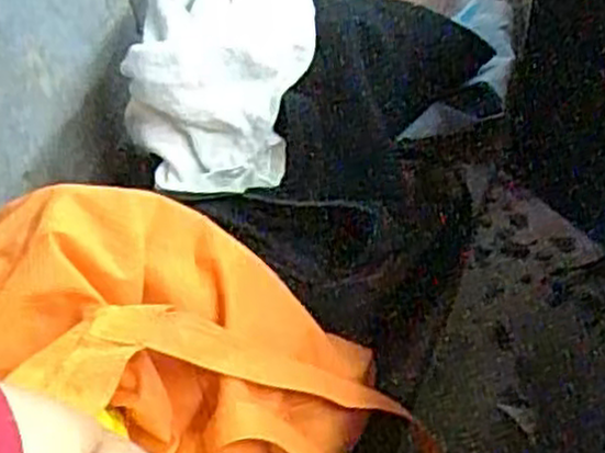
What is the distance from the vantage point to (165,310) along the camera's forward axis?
460 mm

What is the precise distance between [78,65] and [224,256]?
1.020ft

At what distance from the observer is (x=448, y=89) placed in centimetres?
68.8

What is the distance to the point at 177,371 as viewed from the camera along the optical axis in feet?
1.509

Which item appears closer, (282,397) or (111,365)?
(111,365)

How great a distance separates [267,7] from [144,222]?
0.742 ft

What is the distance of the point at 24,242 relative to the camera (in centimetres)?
47.3

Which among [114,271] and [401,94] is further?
[401,94]

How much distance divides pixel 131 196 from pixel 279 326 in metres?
0.120

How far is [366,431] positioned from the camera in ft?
1.654

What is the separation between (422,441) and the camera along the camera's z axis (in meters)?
0.515

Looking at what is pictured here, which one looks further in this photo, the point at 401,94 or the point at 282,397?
the point at 401,94

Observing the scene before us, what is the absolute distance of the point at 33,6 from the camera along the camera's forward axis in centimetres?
69.6

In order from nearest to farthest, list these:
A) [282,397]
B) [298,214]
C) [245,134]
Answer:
[282,397]
[298,214]
[245,134]

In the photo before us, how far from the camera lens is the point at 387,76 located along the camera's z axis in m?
0.671

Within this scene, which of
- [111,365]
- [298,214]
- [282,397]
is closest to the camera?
[111,365]

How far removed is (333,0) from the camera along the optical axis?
0.668m

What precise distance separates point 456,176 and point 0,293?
354mm

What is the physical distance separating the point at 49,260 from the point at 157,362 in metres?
0.079

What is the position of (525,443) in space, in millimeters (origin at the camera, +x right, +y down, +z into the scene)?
(142, 138, 526)

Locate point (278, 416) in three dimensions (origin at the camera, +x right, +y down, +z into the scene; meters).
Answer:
(-0.013, 0.107, 0.479)

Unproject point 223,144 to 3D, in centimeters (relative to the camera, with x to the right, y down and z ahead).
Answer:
(-6.1, -6.4, 64.4)

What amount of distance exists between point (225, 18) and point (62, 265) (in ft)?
0.916
